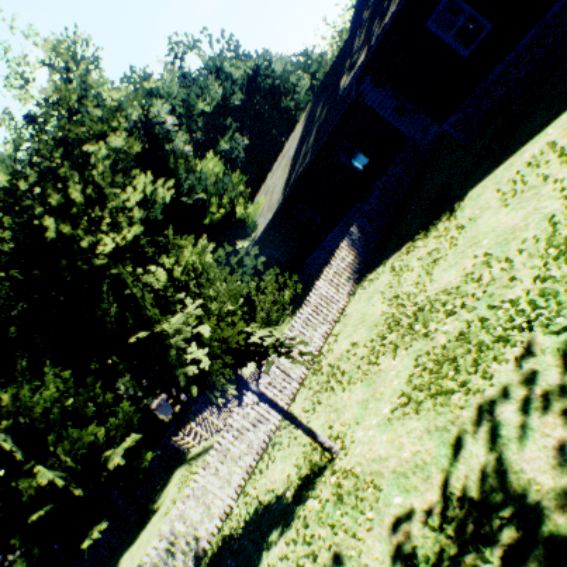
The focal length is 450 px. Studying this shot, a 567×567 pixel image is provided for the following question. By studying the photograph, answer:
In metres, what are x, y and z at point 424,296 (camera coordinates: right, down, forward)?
(2.91, 0.31, 9.68)

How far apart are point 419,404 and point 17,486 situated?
20622 mm

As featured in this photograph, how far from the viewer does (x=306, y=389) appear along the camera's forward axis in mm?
12867

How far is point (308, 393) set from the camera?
481 inches

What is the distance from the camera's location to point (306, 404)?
11811 mm

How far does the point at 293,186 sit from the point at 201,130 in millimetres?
16524

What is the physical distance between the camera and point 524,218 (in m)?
8.22

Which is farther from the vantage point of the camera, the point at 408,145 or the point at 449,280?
the point at 408,145

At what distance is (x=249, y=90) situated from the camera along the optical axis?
40870mm

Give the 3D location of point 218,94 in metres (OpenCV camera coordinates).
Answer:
(-5.85, -16.41, 40.86)

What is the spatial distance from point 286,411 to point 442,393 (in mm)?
2792

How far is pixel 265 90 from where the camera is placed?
4130cm

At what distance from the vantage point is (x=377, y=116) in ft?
70.7

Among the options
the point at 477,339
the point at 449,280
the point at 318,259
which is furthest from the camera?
the point at 318,259

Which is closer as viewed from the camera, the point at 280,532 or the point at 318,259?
the point at 280,532

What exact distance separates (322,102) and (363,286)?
538 inches

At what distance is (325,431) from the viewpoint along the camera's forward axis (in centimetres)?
927

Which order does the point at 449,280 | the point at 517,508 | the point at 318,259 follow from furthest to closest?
the point at 318,259, the point at 449,280, the point at 517,508

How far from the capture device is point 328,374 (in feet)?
38.6

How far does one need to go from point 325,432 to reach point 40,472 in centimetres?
1694

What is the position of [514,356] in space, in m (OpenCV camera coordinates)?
(2.74, 0.90, 5.55)

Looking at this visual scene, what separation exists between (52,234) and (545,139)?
977 cm

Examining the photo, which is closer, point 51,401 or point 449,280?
point 449,280
